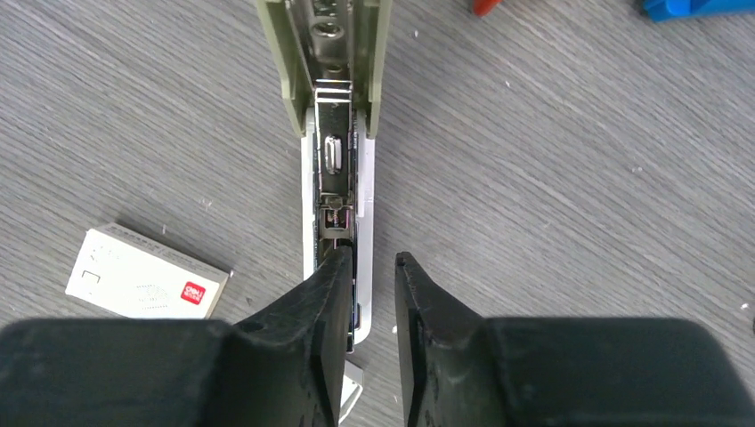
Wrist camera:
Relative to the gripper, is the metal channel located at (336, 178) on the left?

yes

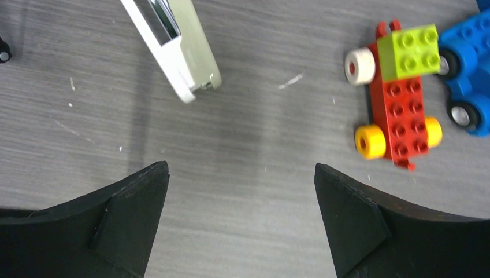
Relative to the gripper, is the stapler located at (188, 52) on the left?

yes

